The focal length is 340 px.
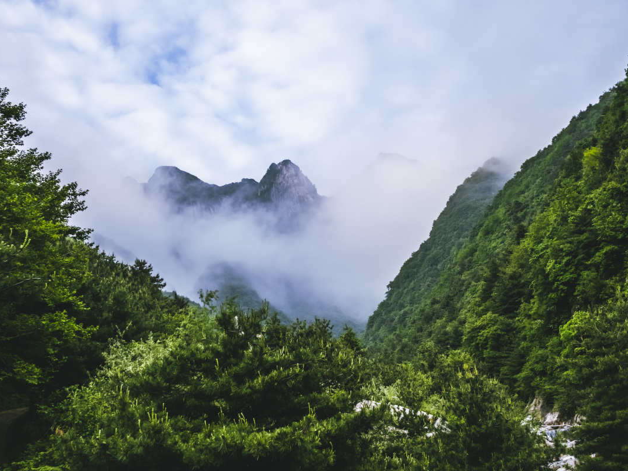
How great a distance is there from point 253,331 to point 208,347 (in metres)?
1.40

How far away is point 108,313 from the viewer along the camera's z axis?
22881mm

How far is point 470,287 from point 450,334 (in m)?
14.2

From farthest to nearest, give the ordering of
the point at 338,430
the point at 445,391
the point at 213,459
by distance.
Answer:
the point at 445,391, the point at 338,430, the point at 213,459

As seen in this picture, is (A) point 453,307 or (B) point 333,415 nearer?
(B) point 333,415

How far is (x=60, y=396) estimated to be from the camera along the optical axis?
1817 centimetres

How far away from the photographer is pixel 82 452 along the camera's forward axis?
7219 millimetres

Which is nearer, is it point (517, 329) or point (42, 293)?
point (42, 293)

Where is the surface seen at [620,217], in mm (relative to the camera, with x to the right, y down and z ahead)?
(22777, -1336, 25710)

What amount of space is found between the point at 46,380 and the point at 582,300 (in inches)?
1486

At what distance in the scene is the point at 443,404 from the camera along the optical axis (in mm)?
13056

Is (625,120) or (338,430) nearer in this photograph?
(338,430)

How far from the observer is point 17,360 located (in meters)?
14.6

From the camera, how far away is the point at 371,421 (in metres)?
9.96

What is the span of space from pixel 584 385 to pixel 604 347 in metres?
2.26

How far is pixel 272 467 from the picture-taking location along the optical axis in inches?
333

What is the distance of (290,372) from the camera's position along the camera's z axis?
965 centimetres

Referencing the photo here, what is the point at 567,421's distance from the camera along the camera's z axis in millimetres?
26159

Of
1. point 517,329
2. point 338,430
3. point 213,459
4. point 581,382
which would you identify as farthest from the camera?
point 517,329

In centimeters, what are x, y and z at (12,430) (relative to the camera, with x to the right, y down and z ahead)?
(-1520, 981, 1640)

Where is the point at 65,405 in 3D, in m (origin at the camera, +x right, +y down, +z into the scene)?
(-12.69, 8.64, 16.68)

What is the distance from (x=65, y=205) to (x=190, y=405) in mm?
23025

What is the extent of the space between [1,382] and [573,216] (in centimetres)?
4237
